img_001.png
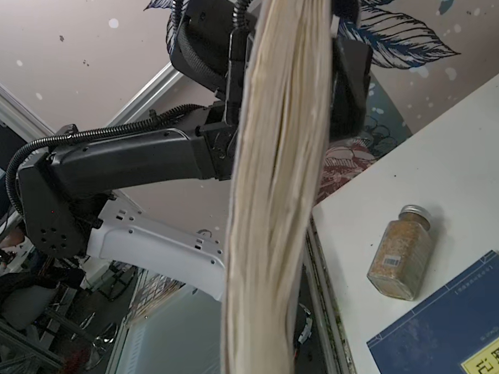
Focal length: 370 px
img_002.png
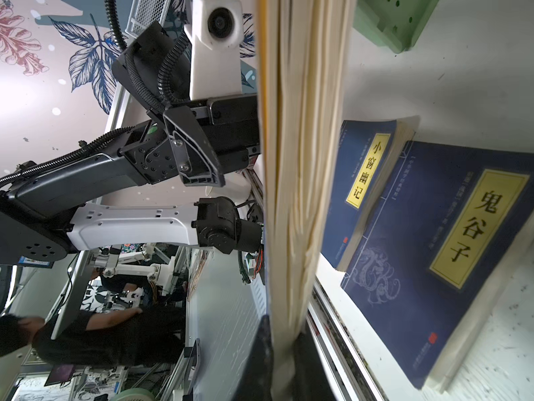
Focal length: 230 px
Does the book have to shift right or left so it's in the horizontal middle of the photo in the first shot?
left
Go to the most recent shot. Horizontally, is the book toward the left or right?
right
